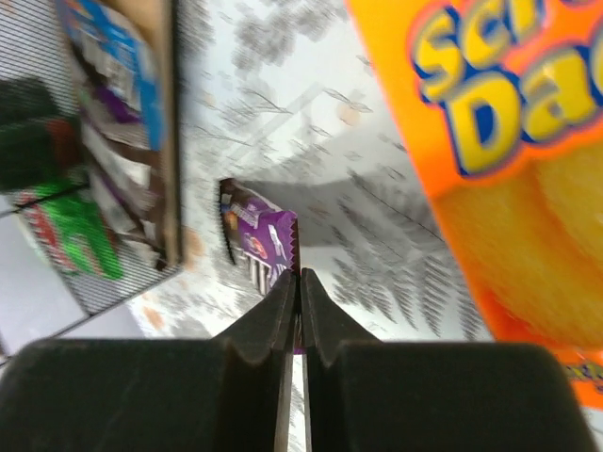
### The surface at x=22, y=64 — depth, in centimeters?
46.6 cm

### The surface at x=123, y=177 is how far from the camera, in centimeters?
29.5 cm

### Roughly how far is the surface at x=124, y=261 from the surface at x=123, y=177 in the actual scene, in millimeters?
217 mm

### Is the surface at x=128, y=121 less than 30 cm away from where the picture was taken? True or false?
True

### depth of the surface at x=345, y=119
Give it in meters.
0.164 m

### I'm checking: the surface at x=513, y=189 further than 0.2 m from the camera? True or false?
False

